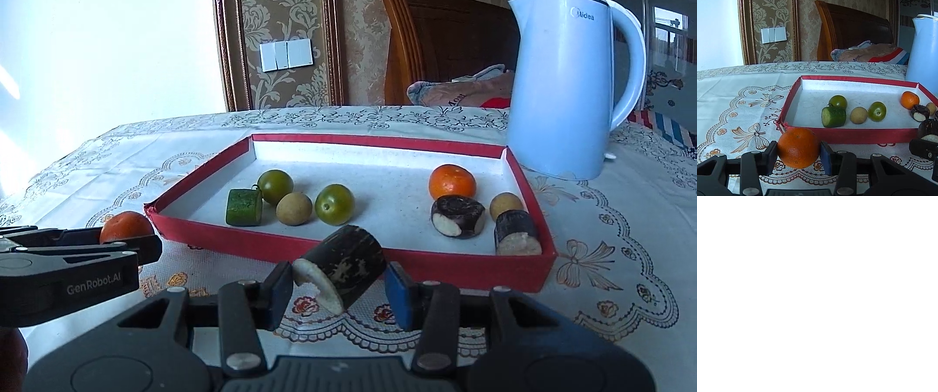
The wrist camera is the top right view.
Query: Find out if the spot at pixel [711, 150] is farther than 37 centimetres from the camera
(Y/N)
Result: N
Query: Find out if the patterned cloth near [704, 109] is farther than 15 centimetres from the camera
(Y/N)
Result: Y
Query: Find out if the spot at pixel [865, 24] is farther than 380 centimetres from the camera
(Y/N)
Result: N
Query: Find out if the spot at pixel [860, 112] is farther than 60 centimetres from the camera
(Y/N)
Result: N
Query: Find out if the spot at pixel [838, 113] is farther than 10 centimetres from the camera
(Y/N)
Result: Y
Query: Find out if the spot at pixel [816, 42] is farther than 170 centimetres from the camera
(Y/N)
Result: N
